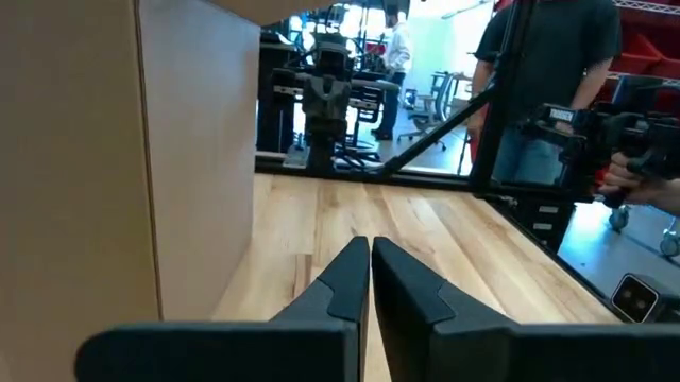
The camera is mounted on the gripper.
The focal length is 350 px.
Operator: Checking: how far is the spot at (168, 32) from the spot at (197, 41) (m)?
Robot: ~0.037m
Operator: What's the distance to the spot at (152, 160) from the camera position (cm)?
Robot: ~17.3cm
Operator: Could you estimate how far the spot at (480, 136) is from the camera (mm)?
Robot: ~766mm
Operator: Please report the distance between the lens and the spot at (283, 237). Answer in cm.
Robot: ~47.5cm
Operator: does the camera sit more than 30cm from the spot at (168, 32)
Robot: no
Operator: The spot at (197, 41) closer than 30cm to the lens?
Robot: yes
